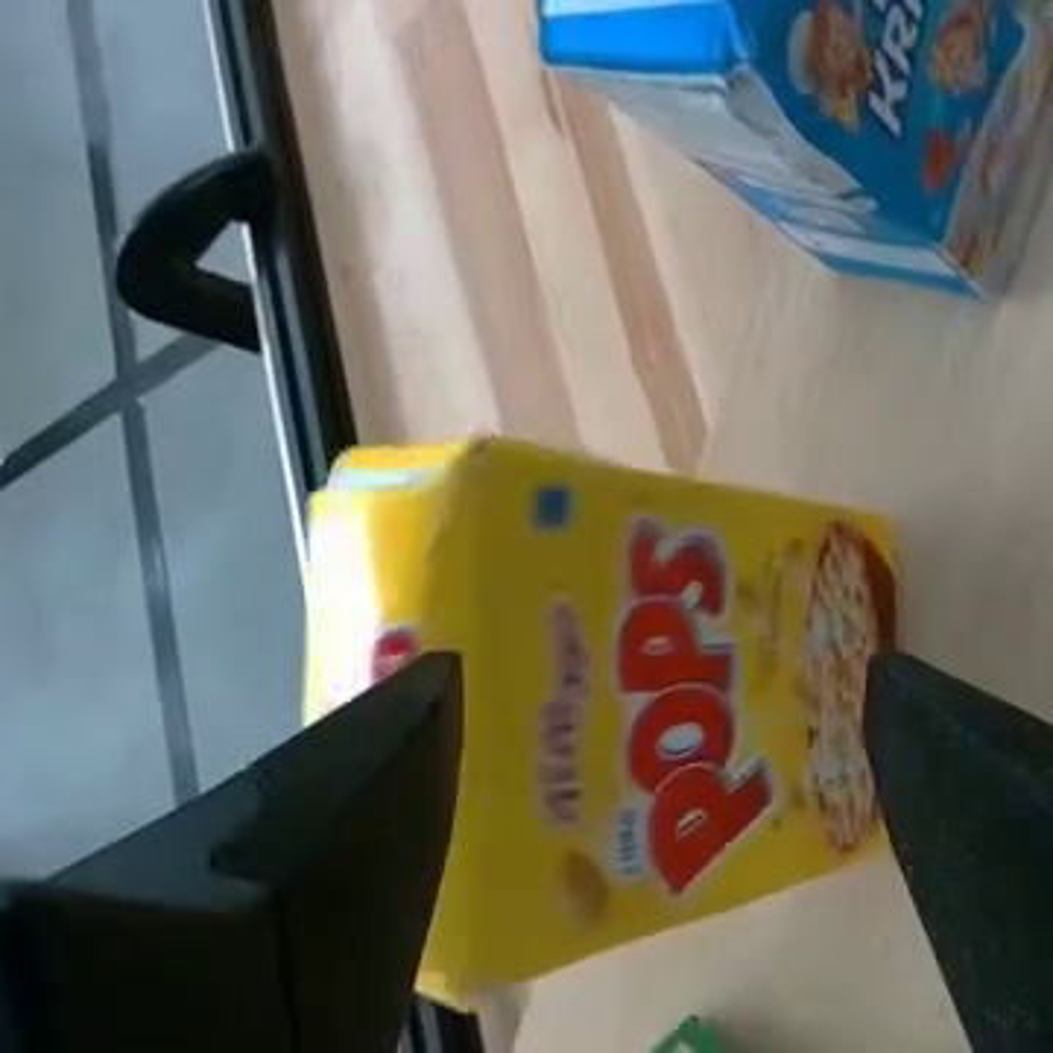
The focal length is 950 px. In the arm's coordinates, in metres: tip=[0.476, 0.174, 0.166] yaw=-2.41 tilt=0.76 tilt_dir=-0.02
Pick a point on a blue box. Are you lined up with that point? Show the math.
Blue box: pixel (864, 103)
Where the gripper would land if lowered straight down: (961, 681)
Gap right in the picture ~ 0.013 m, after correcting for the viewing angle (in raw pixels, the point is left of the landing spot)
Gap up in the picture ~ 0.089 m
Picture right, in the arm's axes = (cos(yaw), sin(yaw)) = (cos(-2.41), sin(-2.41)) = (-0.744, -0.668)
Picture up, in the arm's axes = (-sin(yaw), cos(yaw)) = (0.668, -0.744)
Move = gap right * picture right + gap up * picture up = 0.013 * (-0.744, -0.668) + 0.089 * (0.668, -0.744) = (0.050, -0.075) m
New position = tip + move = (0.476, 0.174) + (0.050, -0.075) = (0.526, 0.099) m
Distance to move = sqrt(0.050**2 + (-0.075)**2) = 0.090 m
Lined up (within 0.02 m)? 0.090 >= 0.02, so no
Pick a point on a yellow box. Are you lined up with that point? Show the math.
Yellow box: pixel (630, 735)
Where the gripper would land if lowered straight down: (961, 681)
Gap right in the picture ~ -0.025 m
Gap up in the picture ~ -0.007 m
Picture right, in the arm's axes = (cos(yaw), sin(yaw)) = (cos(-2.41), sin(-2.41)) = (-0.744, -0.668)
Picture up, in the arm's axes = (-sin(yaw), cos(yaw)) = (0.668, -0.744)
Move = gap right * picture right + gap up * picture up = -0.025 * (-0.744, -0.668) + (-0.007) * (0.668, -0.744) = (0.014, 0.022) m
New position = tip + move = (0.476, 0.174) + (0.014, 0.022) = (0.490, 0.196) m
Distance to move = sqrt(0.014**2 + 0.022**2) = 0.026 m
Lined up (within 0.02 m)? 0.026 >= 0.02, so no
